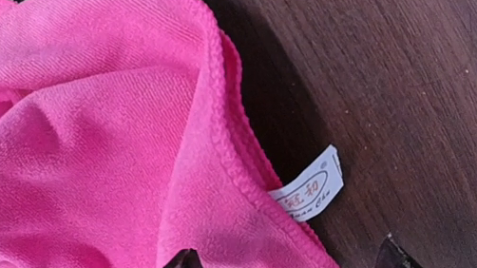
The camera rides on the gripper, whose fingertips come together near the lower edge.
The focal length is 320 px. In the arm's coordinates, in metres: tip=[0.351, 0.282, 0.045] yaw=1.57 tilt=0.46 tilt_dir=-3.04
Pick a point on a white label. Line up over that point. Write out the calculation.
White label: pixel (309, 191)
Going straight down, the gripper lands at: (292, 247)
Error right in the image ≈ 0.007 m
Error up in the image ≈ 0.021 m
Image right, in the arm's axes = (cos(yaw), sin(yaw)) = (cos(1.57), sin(1.57)) = (0.001, 1.000)
Image up, in the arm's axes = (-sin(yaw), cos(yaw)) = (-1.000, 0.001)
Move = error right × image right + error up × image up = 0.007 × (0.001, 1.000) + 0.021 × (-1.000, 0.001) = (-0.021, 0.007) m
Goal = tip + move = (0.351, 0.282) + (-0.021, 0.007) = (0.330, 0.289) m
Length of the move = √((-0.021)² + 0.007²) = 0.022 m
Lined up already (within 0.02 m)? 0.022 ≥ 0.02, so no
